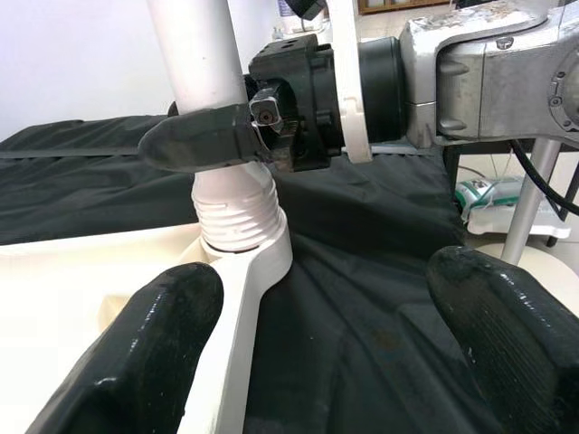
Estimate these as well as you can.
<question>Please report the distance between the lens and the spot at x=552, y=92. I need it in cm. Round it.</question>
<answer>Approx. 14 centimetres</answer>
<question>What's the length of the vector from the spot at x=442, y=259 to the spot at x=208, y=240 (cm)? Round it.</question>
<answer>Approx. 18 centimetres</answer>
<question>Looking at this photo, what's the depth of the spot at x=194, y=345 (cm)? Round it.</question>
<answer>Approx. 8 centimetres</answer>
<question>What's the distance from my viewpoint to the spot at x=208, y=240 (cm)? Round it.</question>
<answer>Approx. 24 centimetres</answer>
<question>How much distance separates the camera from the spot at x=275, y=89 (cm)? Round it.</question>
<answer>Approx. 16 centimetres</answer>
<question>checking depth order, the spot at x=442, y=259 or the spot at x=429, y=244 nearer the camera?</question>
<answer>The spot at x=442, y=259</answer>
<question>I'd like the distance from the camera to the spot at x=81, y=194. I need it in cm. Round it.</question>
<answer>Approx. 39 centimetres</answer>
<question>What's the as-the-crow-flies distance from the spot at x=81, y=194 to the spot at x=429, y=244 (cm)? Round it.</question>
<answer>Approx. 36 centimetres</answer>
